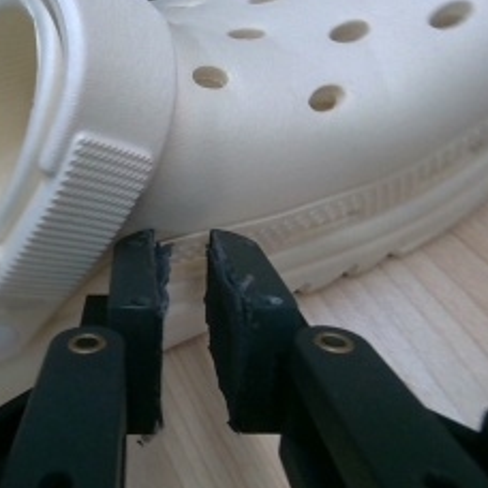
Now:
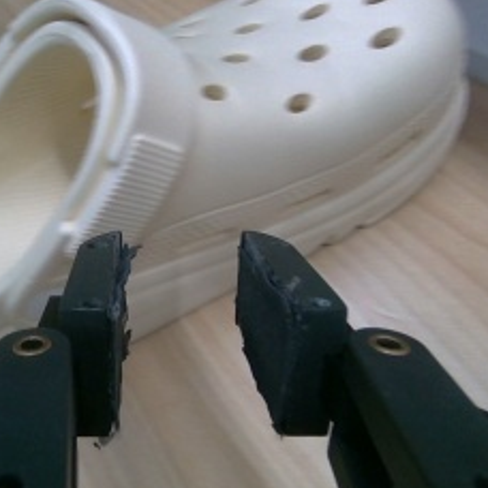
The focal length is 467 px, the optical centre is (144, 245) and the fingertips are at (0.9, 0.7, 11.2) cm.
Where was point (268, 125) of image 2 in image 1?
[279, 125]
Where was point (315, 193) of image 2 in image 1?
[338, 215]
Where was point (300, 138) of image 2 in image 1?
[321, 144]
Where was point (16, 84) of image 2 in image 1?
out of view
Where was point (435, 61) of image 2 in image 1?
out of view
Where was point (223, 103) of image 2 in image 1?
[221, 93]
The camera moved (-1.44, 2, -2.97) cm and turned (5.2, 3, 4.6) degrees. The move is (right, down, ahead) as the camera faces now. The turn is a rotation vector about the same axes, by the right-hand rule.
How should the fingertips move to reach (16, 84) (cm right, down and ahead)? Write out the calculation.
In image 1: out of view, so can't triangulate
Depth ≈ 15.7 cm
Right of the camera = (x - centre x) × depth / focal length = (16 - 144) × 15.7 / 467 = -4.3 cm
Down from the camera = (y - centre y) × depth / focal length = (84 - 245) × 15.7 / 467 = -5.4 cm
From the fingertips = (right, down, depth) - fingertips = (-4.3, -5.4, 15.7) - (0.9, 0.7, 11.2) = (-5.2, -6.1, 4.5) cm
Would closing now pinch that exact spot? no
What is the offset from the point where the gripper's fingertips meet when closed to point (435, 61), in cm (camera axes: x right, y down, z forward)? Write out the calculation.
In image 1: out of view, so can't triangulate
Depth ≈ 14.2 cm
Right of the camera = (x - centre x) × depth / focal length = (435 - 144) × 14.2 / 467 = 8.8 cm
Down from the camera = (y - centre y) × depth / focal length = (61 - 245) × 14.2 / 467 = -5.6 cm
From the fingertips = (right, down, depth) - fingertips = (8.8, -5.6, 14.2) - (0.9, 0.7, 11.2) = (7.9, -6.3, 3.0) cm
Would closing now pinch that exact spot? no
